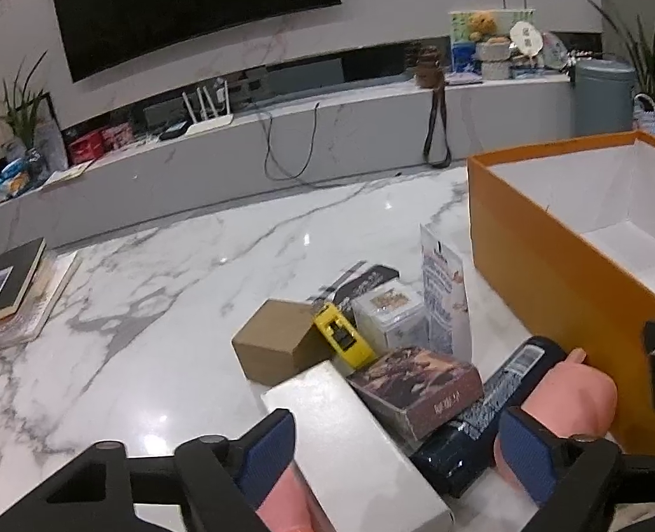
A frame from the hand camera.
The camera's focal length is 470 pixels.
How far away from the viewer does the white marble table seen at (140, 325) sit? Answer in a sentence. Looking through the camera, the white marble table seen at (140, 325) is about 49.7cm away.
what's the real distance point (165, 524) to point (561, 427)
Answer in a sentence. The actual distance between point (165, 524) and point (561, 427) is close to 25.6cm.
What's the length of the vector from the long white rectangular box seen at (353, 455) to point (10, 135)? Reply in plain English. Straight-line distance, the long white rectangular box seen at (353, 455) to point (10, 135): 245.7cm.
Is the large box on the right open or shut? The large box on the right is open at the top.
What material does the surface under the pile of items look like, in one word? Marble
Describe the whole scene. A pile of small boxes and packets, with a yellow item among them, sits on a pale veined surface next to a large orange-sided box. Dark gripper parts with pink tips reach in from the bottom of the view. Behind, a ledge holds a white device with antennas, plants and assorted items beneath a dark screen.
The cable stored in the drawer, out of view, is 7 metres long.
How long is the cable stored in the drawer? 7 metres
